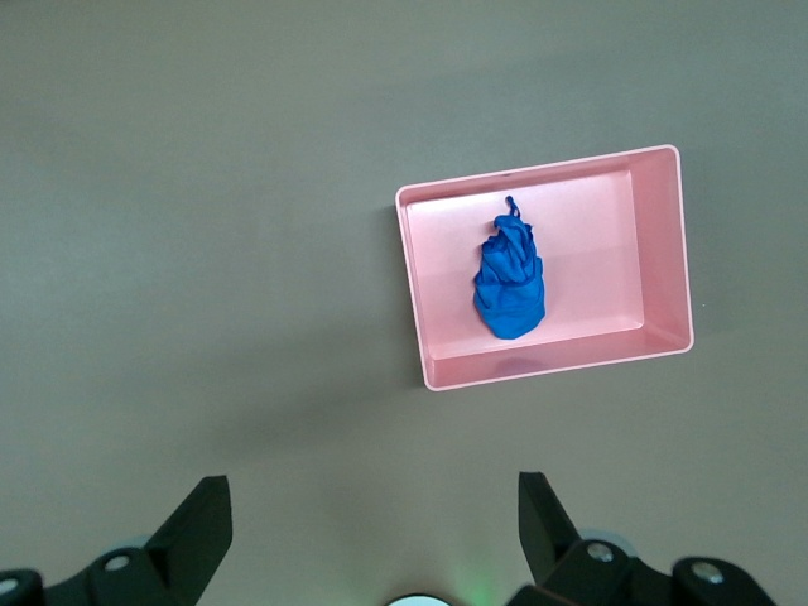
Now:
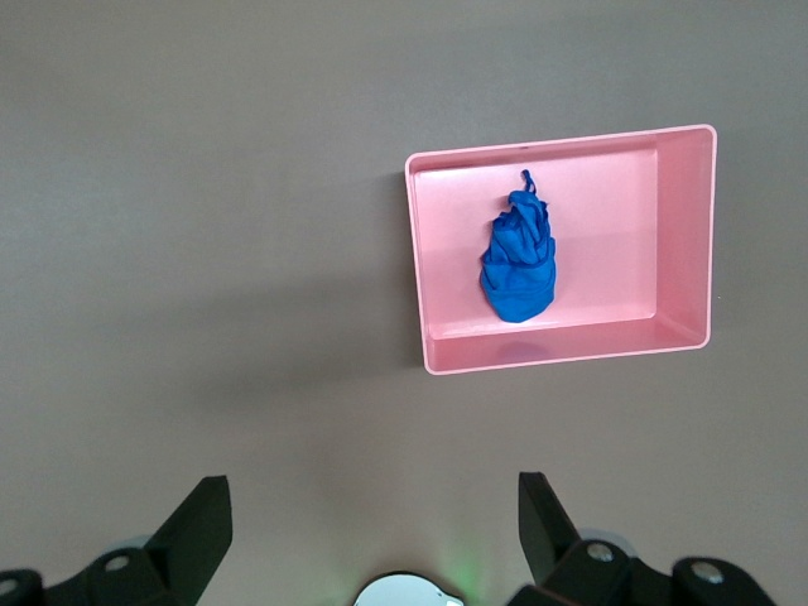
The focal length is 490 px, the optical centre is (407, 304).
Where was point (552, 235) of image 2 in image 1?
[538, 255]
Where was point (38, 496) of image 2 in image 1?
[60, 533]
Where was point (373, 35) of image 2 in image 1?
[361, 84]
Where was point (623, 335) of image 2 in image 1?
[613, 344]
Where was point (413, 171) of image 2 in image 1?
[404, 202]
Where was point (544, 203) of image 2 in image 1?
[529, 226]
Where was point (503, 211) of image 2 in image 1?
[491, 235]
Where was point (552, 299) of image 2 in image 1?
[543, 315]
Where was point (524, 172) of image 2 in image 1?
[508, 198]
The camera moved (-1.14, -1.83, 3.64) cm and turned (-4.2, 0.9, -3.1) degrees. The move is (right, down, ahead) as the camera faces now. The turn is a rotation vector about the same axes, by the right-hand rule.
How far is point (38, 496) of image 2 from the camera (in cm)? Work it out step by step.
Same point in image 1: (60, 533)
Lens distortion: small
Corrected for the turn = (60, 533) rotated by (4.2, -0.9, 3.1) degrees = (48, 474)
Disparity in y = 474 - 496 = -22 px
Pixels from centre = 474 - 304 = 170 px
Depth = (focal length · move down - pixels from centre · move ahead) / disparity = (490 · (-1.83) - 170 · 3.64) / (-22) = (-896.7 - 618.8) / (-22) = -1515.5 / (-22) = 68.9 cm
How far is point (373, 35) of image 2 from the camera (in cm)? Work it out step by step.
Same point in image 1: (361, 84)
Lens distortion: small
Corrected for the turn = (361, 84) rotated by (4.2, -0.9, 3.1) degrees = (365, 36)
Disparity in x = 365 - 373 = -8 px, too small to triangulate
Depth by eye ≈ 55.9 cm
